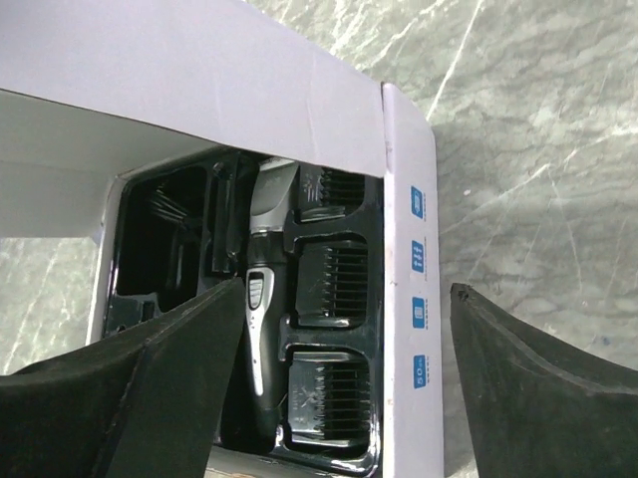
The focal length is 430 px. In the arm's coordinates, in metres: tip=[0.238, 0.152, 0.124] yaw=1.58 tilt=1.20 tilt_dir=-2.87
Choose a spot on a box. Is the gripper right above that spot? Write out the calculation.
Box: at (90, 92)
Going straight down, the gripper lands at: (467, 313)
Offset right in the image ~ -0.015 m
Offset up in the image ~ 0.038 m
Image right, in the arm's axes = (cos(yaw), sin(yaw)) = (cos(1.58), sin(1.58)) = (-0.009, 1.000)
Image up, in the arm's axes = (-sin(yaw), cos(yaw)) = (-1.000, -0.009)
Move = offset right * image right + offset up * image up = -0.015 * (-0.009, 1.000) + 0.038 * (-1.000, -0.009) = (-0.038, -0.015) m
Target = tip + move = (0.238, 0.152) + (-0.038, -0.015) = (0.200, 0.137) m
Distance to move = sqrt((-0.038)**2 + (-0.015)**2) = 0.041 m
Lined up (within 0.02 m)? 0.041 >= 0.02, so no
